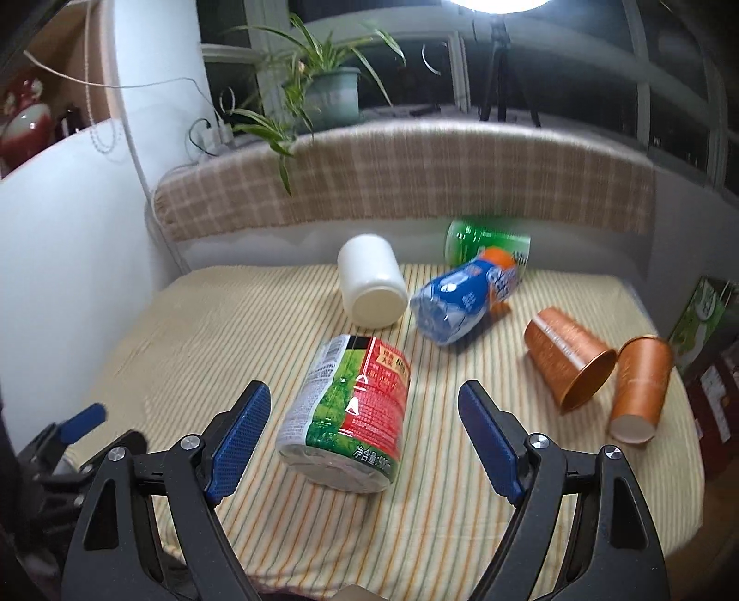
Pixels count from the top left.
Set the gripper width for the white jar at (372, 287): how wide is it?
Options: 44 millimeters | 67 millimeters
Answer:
67 millimeters
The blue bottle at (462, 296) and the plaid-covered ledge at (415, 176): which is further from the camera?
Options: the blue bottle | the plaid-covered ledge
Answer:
the plaid-covered ledge
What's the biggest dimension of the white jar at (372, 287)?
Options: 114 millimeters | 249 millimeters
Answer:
114 millimeters
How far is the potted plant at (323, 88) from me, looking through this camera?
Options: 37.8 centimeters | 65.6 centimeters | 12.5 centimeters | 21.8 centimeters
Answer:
37.8 centimeters
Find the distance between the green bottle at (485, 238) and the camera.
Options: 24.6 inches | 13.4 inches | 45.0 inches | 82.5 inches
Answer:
13.4 inches
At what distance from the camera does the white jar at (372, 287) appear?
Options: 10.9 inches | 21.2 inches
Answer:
10.9 inches
